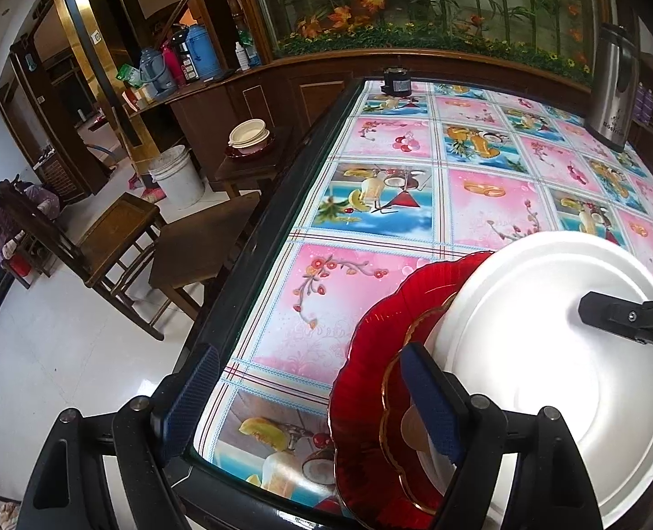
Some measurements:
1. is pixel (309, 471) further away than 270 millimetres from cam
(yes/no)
No
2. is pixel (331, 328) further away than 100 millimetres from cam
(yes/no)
Yes
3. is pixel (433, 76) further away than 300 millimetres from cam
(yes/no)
Yes
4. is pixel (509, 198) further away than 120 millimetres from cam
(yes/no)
Yes
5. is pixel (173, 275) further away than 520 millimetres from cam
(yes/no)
Yes
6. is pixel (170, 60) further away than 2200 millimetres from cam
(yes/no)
No
